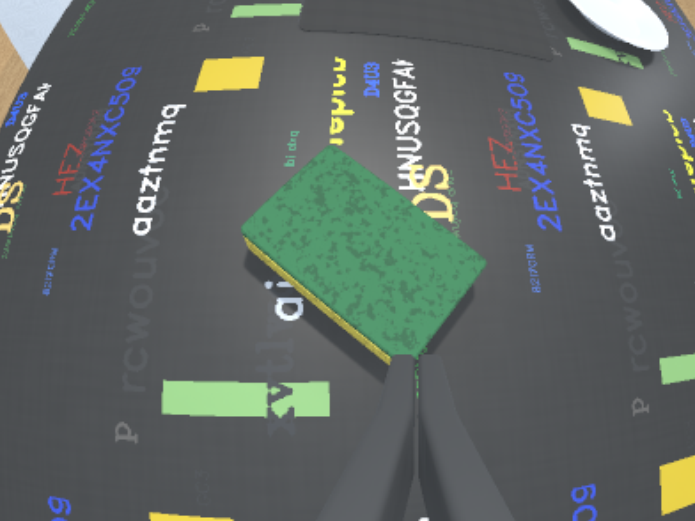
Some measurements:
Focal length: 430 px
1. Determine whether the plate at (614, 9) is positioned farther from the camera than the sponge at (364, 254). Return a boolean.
True
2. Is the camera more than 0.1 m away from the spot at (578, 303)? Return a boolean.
True
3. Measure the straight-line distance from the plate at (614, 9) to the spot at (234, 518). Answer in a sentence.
I get 0.587 m.
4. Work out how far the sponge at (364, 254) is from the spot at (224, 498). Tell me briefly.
Approximately 0.148 m.
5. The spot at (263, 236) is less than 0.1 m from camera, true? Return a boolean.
False
